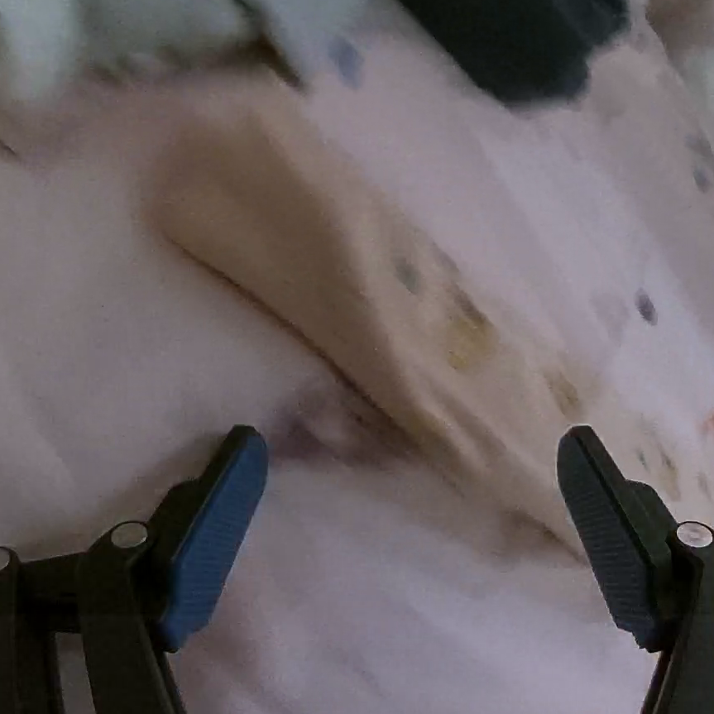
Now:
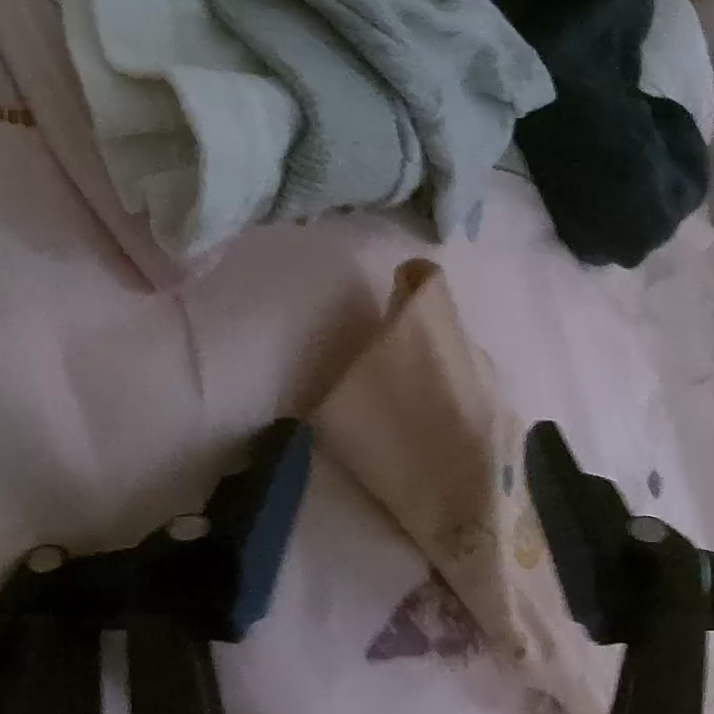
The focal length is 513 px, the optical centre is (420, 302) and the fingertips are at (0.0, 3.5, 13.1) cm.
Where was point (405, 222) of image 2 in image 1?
[257, 75]
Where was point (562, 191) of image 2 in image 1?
[464, 38]
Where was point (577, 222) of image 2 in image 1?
[488, 64]
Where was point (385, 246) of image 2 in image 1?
[233, 97]
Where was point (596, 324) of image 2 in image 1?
[543, 164]
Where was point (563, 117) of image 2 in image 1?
out of view
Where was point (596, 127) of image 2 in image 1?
out of view
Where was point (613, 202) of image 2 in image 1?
[520, 37]
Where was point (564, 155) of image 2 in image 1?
[454, 3]
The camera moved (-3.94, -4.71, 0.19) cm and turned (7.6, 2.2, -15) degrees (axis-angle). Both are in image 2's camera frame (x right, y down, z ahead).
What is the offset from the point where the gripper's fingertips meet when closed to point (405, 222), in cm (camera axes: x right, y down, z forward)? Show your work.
Same point in image 1: (257, 75)
Lens distortion: too large to triangulate
Depth by eye ~ 18.7 cm
Right of the camera = (x - centre x) * depth / focal length = (405 - 420) * 18.7 / 513 = -0.5 cm
Down from the camera = (y - centre y) * depth / focal length = (222 - 302) * 18.7 / 513 = -2.9 cm
Offset = (right, down, depth) - fingertips = (-0.5, -2.9, 18.7) - (0.0, 3.5, 13.1) = (-0.5, -6.4, 5.6) cm
Between the fingers? no
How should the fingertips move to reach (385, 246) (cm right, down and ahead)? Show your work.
Same point in image 1: (233, 97)
Lens distortion: too large to triangulate
Depth by eye ~ 17.0 cm
Right of the camera = (x - centre x) * depth / focal length = (385 - 420) * 17.0 / 513 = -1.2 cm
Down from the camera = (y - centre y) * depth / focal length = (246 - 302) * 17.0 / 513 = -1.9 cm
Offset = (right, down, depth) - fingertips = (-1.2, -1.9, 17.0) - (0.0, 3.5, 13.1) = (-1.2, -5.4, 3.9) cm
Between the fingers? no
